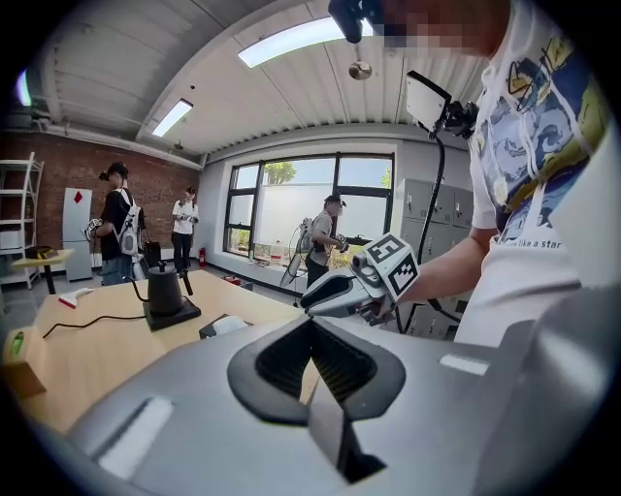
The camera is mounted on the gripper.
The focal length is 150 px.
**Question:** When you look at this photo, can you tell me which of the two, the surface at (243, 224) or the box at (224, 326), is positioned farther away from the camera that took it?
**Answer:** surface at (243, 224)

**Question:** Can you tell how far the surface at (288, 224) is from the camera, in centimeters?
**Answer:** 273.2

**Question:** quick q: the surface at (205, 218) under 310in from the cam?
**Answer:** Yes

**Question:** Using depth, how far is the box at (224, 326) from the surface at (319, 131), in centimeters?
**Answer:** 268.0

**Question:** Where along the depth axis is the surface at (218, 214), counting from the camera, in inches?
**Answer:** 121.8

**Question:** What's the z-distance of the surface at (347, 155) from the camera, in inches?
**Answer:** 88.9

